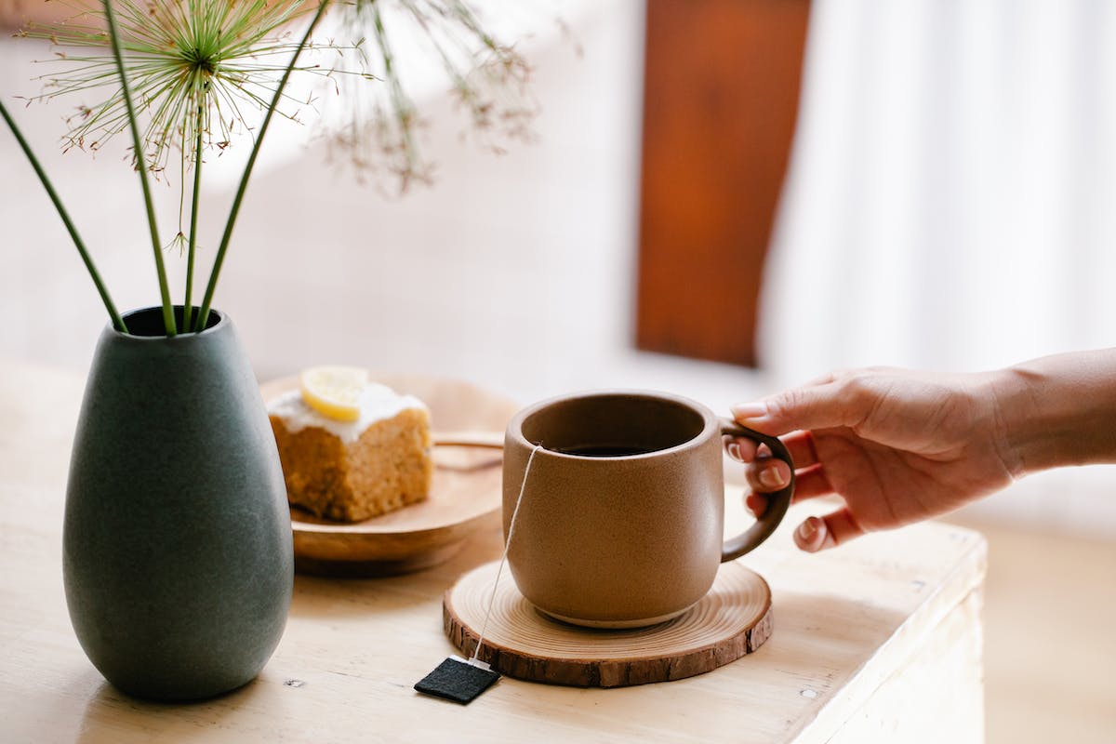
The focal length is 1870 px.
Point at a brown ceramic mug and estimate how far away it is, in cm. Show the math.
Location: (621, 504)
Endpoints: (503, 526), (793, 471)
Span in pixels = sqrt((793 - 503)**2 + (526 - 471)**2) = 295 px
Real span ~ 11.8 cm
Depth = focal length * real span / span in pixels = 1870 * 11.8 / 295 = 74.8 cm
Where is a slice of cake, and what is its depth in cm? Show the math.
Location: (352, 445)
Endpoints: (269, 403), (429, 486)
Span in pixels = sqrt((429 - 269)**2 + (486 - 403)**2) = 180 px
Real span ~ 8.6 cm
Depth = focal length * real span / span in pixels = 1870 * 8.6 / 180 = 89.3 cm
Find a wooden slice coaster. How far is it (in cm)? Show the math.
Location: (607, 649)
Endpoints: (446, 633), (770, 633)
Span in pixels = 770 - 446 = 324 px
Real span ~ 13.2 cm
Depth = focal length * real span / span in pixels = 1870 * 13.2 / 324 = 76.2 cm
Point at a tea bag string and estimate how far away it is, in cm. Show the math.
Location: (504, 553)
Endpoints: (471, 663), (536, 444)
Span in pixels = sqrt((536 - 471)**2 + (663 - 444)**2) = 228 px
Real span ~ 9.3 cm
Depth = focal length * real span / span in pixels = 1870 * 9.3 / 228 = 76.3 cm
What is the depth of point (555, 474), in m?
0.736
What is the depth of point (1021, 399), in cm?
83.7
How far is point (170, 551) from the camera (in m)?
0.697
